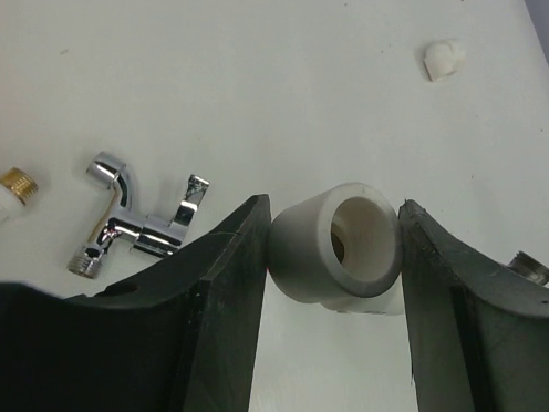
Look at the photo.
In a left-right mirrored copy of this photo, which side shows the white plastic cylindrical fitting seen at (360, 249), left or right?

left

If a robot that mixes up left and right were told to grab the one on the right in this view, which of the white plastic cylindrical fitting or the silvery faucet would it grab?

the silvery faucet

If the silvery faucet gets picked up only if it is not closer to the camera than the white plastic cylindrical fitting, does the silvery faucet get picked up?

yes

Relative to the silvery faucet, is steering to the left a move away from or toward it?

toward

